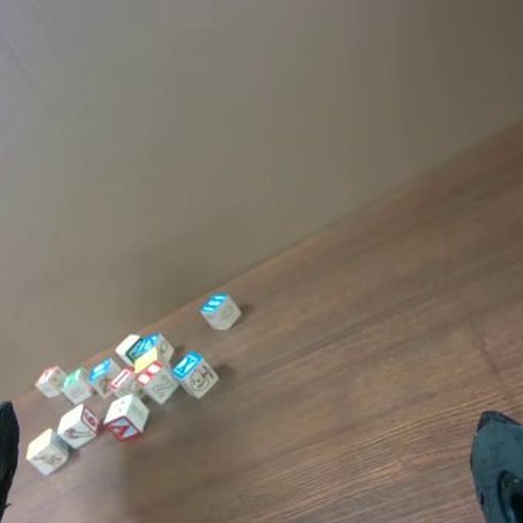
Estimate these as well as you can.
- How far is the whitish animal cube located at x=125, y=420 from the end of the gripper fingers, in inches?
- The distance separating the whitish animal cube located at x=125, y=420 from the fingertips is 16.1 in.
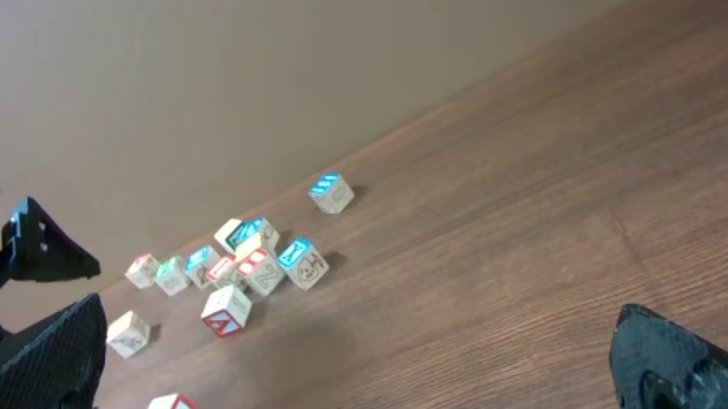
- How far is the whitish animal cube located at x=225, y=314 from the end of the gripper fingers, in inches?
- The distance separating the whitish animal cube located at x=225, y=314 from the fingertips is 16.0 in.
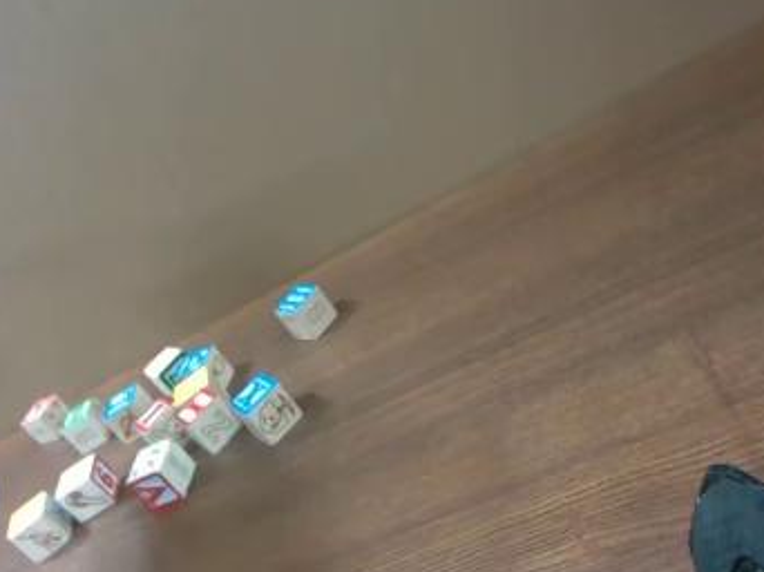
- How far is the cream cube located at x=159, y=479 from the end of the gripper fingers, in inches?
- The distance separating the cream cube located at x=159, y=479 from the fingertips is 16.1 in.
